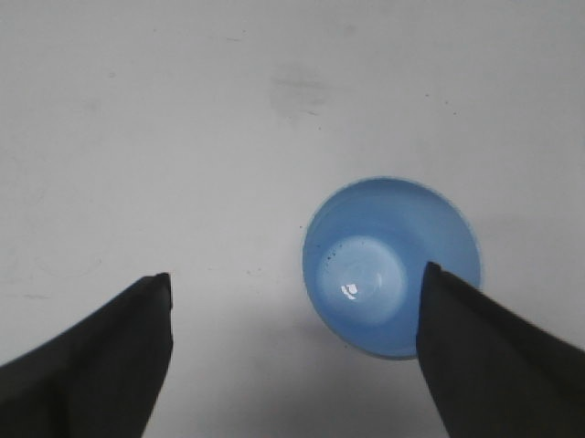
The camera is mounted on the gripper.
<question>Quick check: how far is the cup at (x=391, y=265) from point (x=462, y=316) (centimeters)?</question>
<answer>Looks like 17.3 cm.</answer>
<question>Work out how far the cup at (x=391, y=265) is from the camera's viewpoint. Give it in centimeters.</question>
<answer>26.6 cm from the camera.</answer>
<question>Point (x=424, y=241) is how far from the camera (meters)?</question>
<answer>Estimated at 0.231 m.</answer>
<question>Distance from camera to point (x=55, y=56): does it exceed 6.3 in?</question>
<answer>yes</answer>
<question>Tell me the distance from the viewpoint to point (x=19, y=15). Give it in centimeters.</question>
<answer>I'd say 31.0 cm.</answer>
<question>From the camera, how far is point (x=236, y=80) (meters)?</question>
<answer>0.299 m or so.</answer>
